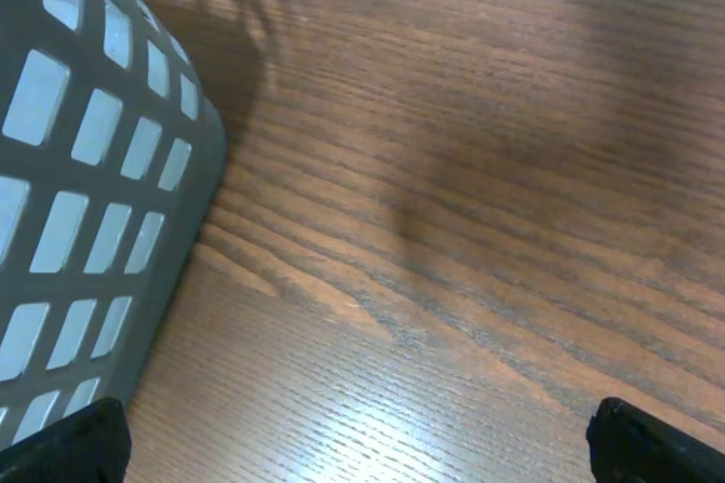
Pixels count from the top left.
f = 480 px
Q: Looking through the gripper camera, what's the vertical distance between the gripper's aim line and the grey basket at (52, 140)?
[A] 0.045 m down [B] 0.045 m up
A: B
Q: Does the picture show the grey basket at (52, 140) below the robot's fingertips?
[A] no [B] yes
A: A
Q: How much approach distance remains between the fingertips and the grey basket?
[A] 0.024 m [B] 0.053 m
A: B
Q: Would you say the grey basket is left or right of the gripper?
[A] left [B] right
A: A
